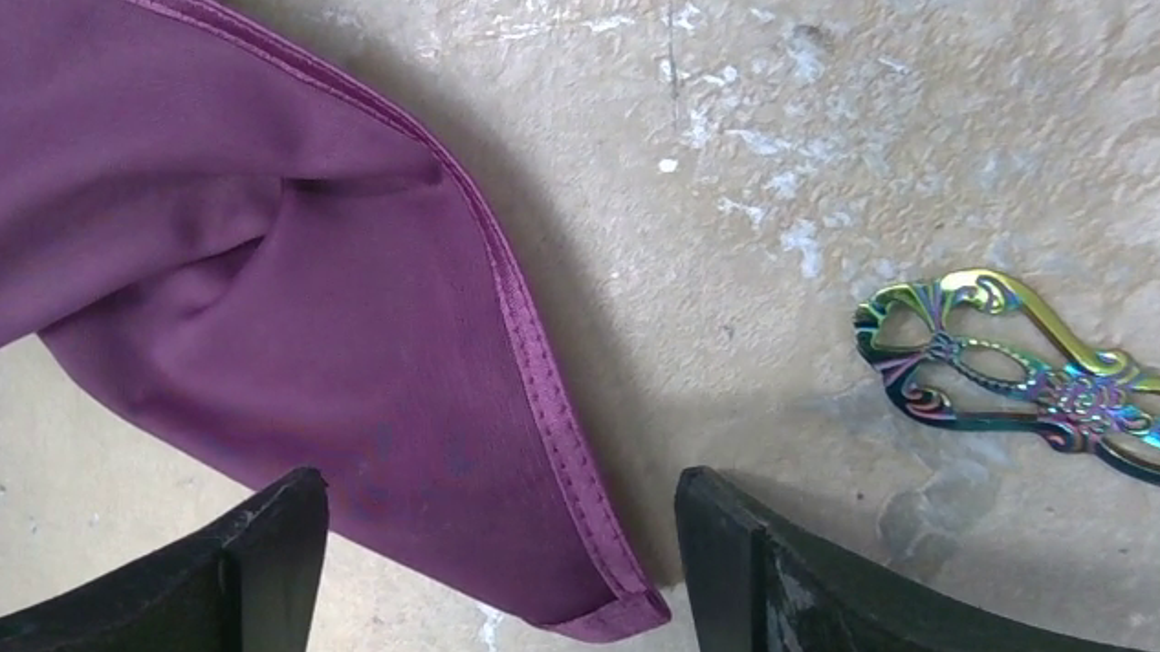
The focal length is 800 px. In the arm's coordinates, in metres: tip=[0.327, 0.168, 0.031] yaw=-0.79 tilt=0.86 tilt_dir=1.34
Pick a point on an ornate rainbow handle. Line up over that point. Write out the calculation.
Ornate rainbow handle: pixel (1085, 396)
Going straight down, the gripper lands at: (535, 466)
Gap right in the image ≈ 0.090 m
Gap up in the image ≈ 0.022 m
Image right, in the arm's axes = (cos(yaw), sin(yaw)) = (cos(-0.79), sin(-0.79)) = (0.704, -0.710)
Image up, in the arm's axes = (-sin(yaw), cos(yaw)) = (0.710, 0.704)
Move = gap right × image right + gap up × image up = 0.090 × (0.704, -0.710) + 0.022 × (0.710, 0.704) = (0.079, -0.048) m
Goal = tip + move = (0.327, 0.168) + (0.079, -0.048) = (0.406, 0.120) m
Length of the move = √(0.079² + (-0.048)²) = 0.092 m
Already lined up (within 0.02 m)? 0.092 ≥ 0.02, so no
